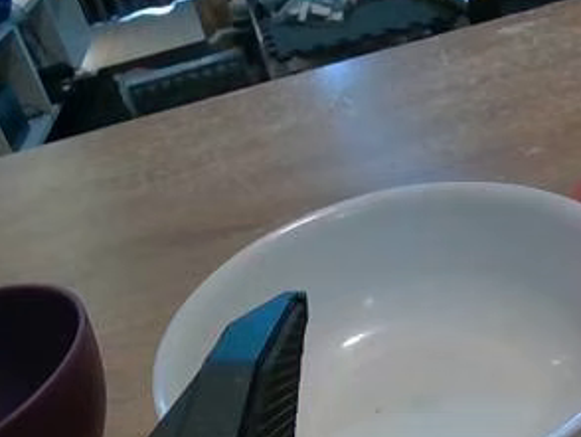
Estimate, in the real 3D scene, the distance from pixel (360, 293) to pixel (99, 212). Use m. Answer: 0.249
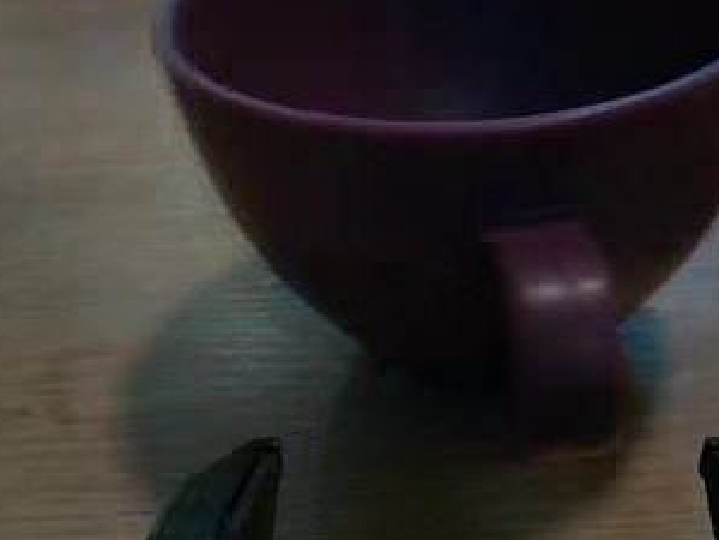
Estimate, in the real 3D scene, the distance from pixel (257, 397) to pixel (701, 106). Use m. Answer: 0.101
